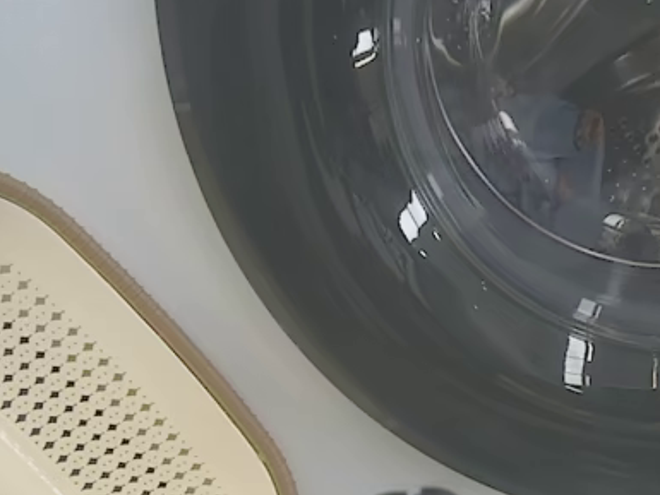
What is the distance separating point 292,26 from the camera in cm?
39.7

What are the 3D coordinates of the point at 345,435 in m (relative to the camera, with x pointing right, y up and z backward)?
(0.010, -0.122, -0.531)

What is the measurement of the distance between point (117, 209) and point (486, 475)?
0.26 metres

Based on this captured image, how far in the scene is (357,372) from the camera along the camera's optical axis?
0.45 meters

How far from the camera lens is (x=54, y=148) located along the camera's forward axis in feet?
1.63

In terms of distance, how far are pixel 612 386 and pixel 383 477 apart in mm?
177

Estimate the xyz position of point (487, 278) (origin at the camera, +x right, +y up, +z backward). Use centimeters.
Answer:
(8.4, -1.7, -43.8)

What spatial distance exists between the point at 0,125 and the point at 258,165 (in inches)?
6.69

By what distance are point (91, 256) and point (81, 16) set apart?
5.04 inches

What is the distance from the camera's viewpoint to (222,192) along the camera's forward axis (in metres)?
0.43

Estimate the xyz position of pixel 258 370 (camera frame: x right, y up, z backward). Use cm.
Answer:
(-4.4, -7.8, -52.6)

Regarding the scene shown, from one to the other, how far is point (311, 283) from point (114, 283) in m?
0.13

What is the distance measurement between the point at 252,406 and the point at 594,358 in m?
0.23

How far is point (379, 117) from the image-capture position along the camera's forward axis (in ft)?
1.38

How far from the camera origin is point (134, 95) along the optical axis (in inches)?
18.35

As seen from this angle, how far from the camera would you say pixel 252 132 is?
416 millimetres

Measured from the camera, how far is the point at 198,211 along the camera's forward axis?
1.598 ft

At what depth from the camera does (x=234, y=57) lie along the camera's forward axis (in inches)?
15.92
